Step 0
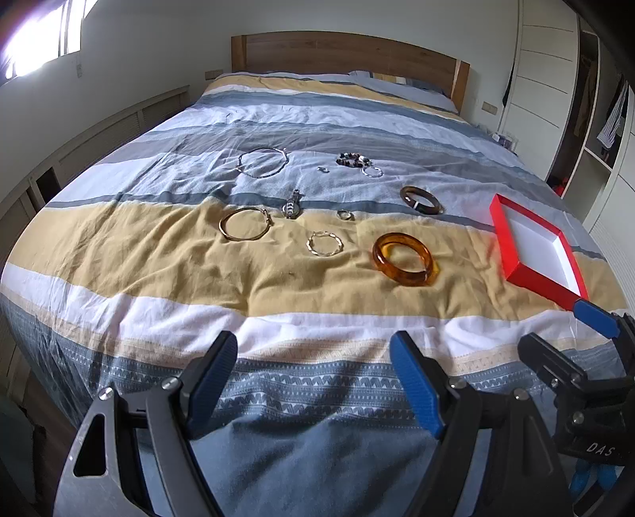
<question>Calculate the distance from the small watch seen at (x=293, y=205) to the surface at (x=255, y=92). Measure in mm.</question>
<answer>1172 mm</answer>
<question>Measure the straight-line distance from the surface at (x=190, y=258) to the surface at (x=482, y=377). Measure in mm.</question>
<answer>327 mm</answer>
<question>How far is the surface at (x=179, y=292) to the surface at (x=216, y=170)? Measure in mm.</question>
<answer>264 mm</answer>
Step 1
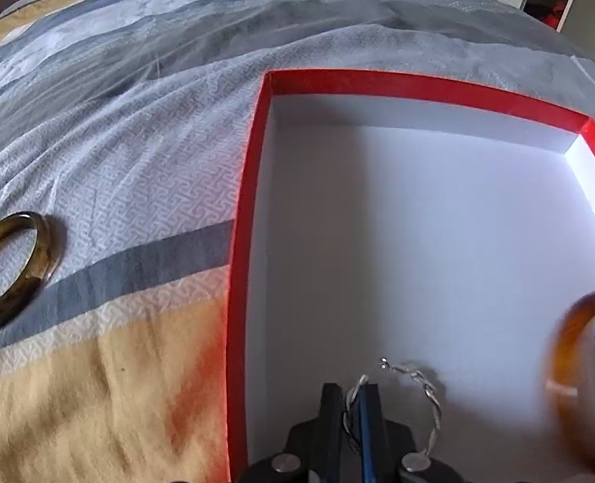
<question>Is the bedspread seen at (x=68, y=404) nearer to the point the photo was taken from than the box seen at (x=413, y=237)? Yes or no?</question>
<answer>yes</answer>
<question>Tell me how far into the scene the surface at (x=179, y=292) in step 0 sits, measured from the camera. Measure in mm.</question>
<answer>226 mm</answer>
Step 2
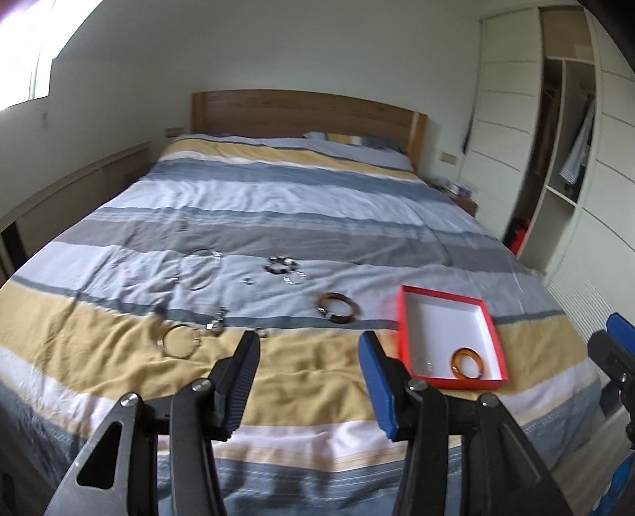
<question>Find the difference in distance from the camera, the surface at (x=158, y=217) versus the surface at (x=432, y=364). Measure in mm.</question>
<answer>292 mm</answer>
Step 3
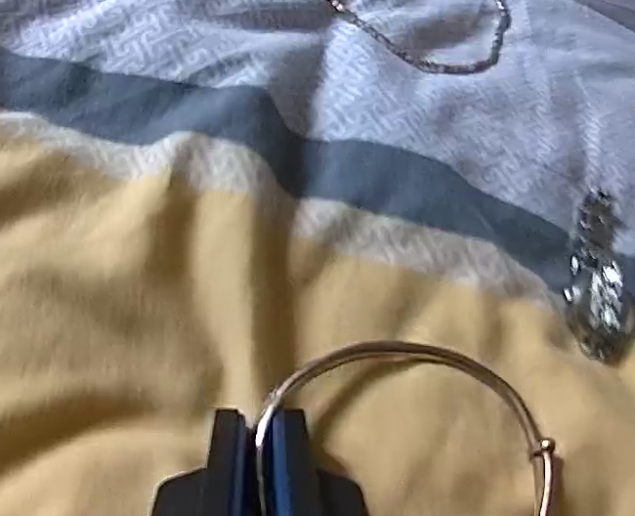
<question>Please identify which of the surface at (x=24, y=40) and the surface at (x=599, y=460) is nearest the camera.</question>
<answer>the surface at (x=599, y=460)</answer>
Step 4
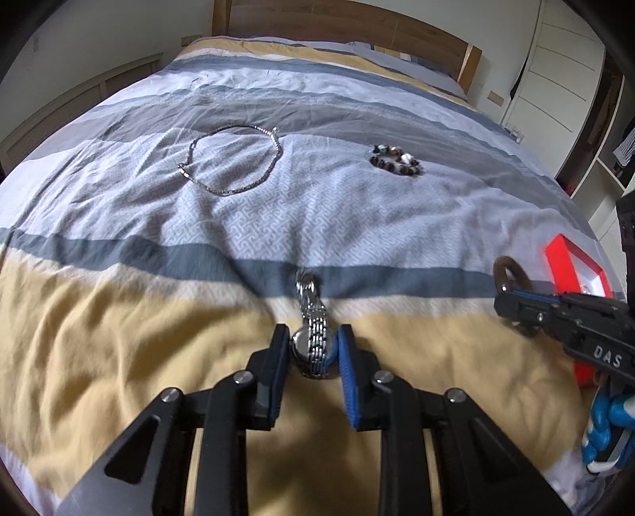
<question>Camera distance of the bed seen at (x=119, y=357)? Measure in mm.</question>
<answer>92 mm</answer>
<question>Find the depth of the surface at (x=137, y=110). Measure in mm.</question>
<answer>291 mm</answer>
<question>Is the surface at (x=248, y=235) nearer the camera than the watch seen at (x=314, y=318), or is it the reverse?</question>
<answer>the watch seen at (x=314, y=318)</answer>
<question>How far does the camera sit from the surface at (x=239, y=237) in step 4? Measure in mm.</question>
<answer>153 mm</answer>
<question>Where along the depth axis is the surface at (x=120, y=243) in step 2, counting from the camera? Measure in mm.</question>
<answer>521 mm</answer>
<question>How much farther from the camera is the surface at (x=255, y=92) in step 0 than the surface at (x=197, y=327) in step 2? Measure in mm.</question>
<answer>686 mm</answer>
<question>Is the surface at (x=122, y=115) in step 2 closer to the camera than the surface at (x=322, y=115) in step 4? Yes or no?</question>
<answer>no</answer>
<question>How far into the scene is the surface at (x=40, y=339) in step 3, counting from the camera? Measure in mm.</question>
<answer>119 mm</answer>
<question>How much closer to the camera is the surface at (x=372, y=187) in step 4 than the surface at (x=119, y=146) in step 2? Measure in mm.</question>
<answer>1099 mm</answer>
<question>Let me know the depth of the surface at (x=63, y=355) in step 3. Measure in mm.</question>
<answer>118 mm</answer>
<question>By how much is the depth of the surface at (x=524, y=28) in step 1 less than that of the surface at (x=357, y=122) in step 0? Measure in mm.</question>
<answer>300 mm</answer>
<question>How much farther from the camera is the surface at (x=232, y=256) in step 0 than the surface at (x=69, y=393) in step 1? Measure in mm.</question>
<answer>150 mm</answer>
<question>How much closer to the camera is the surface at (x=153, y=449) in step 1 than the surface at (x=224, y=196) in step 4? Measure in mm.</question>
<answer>72 mm</answer>
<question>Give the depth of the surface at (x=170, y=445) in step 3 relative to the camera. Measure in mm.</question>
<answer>112 mm</answer>
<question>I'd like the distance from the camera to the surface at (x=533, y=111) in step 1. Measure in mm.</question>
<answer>167 mm</answer>
